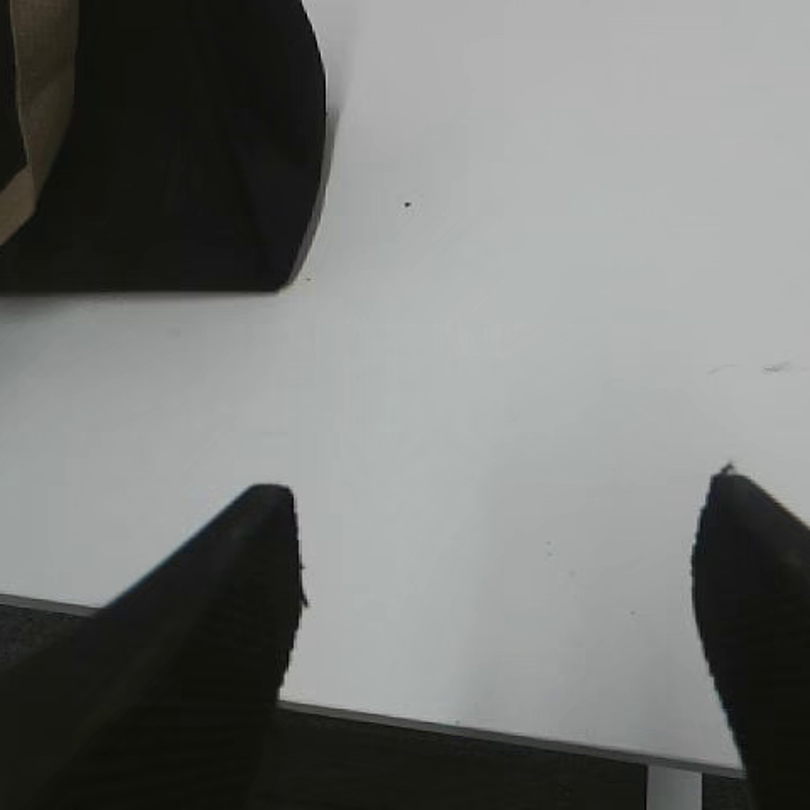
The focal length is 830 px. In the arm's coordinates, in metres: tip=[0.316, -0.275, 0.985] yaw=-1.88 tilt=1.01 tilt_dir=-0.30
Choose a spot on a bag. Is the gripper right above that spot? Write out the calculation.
Bag: pixel (152, 152)
Where the gripper would land: (499, 774)
Offset right in the picture ~ -0.148 m
Offset up in the picture ~ 0.239 m
Picture right, in the arm's axes = (cos(yaw), sin(yaw)) = (cos(-1.88), sin(-1.88)) = (-0.304, -0.953)
Picture up, in the arm's axes = (-sin(yaw), cos(yaw)) = (0.953, -0.304)
Move = offset right * picture right + offset up * picture up = -0.148 * (-0.304, -0.953) + 0.239 * (0.953, -0.304) = (0.273, 0.068) m
New position = tip + move = (0.316, -0.275) + (0.273, 0.068) = (0.589, -0.207) m
Distance to move = sqrt(0.273**2 + 0.068**2) = 0.281 m
Lined up (within 0.02 m)? 0.281 >= 0.02, so no
